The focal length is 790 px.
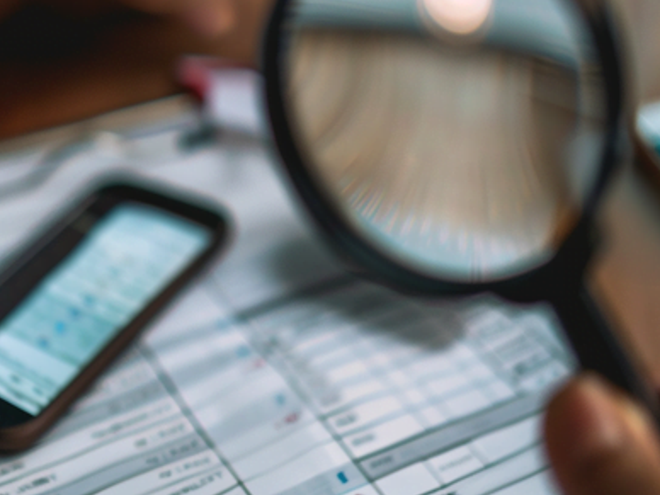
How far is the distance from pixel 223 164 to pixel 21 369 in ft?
0.67

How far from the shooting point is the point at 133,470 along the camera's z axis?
1.07 ft

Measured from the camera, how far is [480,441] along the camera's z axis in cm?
35

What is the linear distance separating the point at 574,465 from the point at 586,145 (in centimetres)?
18

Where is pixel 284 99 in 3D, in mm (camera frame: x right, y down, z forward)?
(-24, -77, 406)

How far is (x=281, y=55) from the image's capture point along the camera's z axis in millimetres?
399

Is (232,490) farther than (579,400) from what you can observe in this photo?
Yes

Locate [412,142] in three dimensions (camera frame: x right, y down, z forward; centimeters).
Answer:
(5, -7, 50)

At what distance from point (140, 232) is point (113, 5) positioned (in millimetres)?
261

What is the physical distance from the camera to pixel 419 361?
0.38 metres

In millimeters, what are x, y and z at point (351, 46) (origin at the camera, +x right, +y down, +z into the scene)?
(15, -143, 558)

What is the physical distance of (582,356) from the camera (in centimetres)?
32

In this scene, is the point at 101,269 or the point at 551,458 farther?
the point at 101,269

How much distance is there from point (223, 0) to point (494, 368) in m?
0.36

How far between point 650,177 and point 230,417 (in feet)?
0.95

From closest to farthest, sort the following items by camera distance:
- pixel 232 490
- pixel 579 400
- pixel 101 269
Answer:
pixel 579 400 < pixel 232 490 < pixel 101 269

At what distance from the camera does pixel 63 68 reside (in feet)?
1.88

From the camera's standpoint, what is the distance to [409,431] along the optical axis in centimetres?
35

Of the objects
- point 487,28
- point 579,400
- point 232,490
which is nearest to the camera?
point 579,400

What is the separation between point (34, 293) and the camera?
0.39 metres

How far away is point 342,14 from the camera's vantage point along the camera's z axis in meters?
0.52

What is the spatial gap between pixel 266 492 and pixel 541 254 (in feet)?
0.53

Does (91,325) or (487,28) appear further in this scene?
(487,28)
